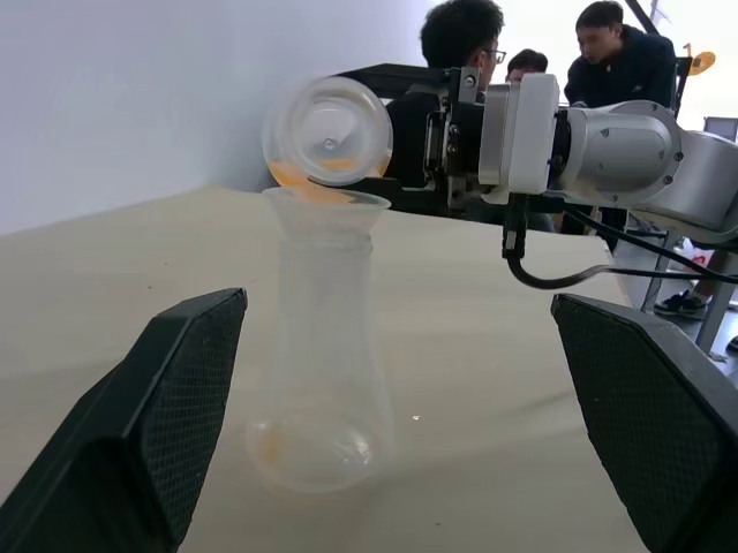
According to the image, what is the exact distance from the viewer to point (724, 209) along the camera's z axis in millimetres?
277

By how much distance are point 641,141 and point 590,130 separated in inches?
1.18

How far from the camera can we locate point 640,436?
71 millimetres

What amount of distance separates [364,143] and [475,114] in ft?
0.192

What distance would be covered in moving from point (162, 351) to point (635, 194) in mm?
280

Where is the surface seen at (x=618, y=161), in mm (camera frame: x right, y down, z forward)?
(139, -65, 252)

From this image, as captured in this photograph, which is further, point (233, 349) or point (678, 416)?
point (233, 349)

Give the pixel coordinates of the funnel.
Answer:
(325,207)

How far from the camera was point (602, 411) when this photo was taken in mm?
81

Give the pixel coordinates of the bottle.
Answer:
(319, 347)

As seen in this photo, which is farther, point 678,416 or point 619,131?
point 619,131

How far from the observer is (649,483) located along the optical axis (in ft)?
0.225

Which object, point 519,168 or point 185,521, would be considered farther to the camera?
point 519,168

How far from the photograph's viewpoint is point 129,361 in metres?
0.066

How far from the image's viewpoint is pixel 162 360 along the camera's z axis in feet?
0.215

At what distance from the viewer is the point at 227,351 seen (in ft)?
0.292

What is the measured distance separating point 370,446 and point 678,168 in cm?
24.5

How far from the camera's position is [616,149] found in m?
0.250

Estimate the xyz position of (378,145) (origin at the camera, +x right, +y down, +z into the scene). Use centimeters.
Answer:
(0.5, -6.3, 21.8)
